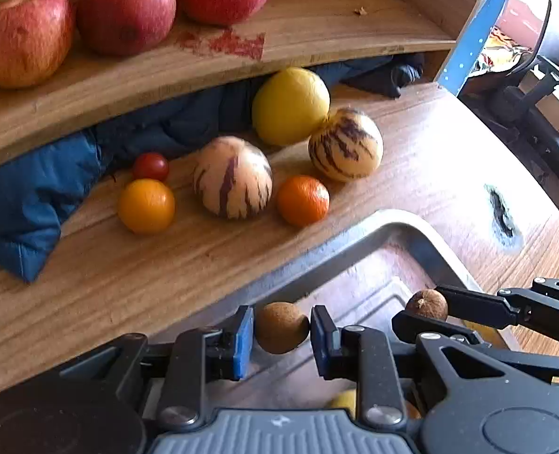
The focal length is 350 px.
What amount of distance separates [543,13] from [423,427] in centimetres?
244.4

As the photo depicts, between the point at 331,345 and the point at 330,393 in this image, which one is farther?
the point at 330,393

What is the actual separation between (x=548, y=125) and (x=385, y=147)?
4.513ft

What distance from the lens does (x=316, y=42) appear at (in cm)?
24.5

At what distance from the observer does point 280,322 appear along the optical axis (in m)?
0.14

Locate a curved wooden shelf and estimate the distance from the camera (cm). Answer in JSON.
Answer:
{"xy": [316, 41], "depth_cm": 24.6}

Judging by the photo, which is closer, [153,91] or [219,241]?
[153,91]

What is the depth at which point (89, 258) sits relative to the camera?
189 millimetres

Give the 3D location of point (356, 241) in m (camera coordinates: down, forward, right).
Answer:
(0.009, 0.219, 0.049)

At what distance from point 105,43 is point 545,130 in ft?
5.08

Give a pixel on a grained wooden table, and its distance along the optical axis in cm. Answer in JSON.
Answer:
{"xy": [420, 168], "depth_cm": 28.9}

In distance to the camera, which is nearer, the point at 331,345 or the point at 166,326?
the point at 331,345

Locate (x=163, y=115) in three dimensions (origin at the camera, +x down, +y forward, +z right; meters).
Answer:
(-0.074, 0.212, -0.076)

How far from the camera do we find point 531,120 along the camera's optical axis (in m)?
1.13

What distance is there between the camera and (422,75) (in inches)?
14.99

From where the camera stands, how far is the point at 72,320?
16.8 cm

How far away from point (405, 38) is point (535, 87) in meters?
1.24

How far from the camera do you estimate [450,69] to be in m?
0.49

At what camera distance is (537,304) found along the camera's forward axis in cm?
14.3
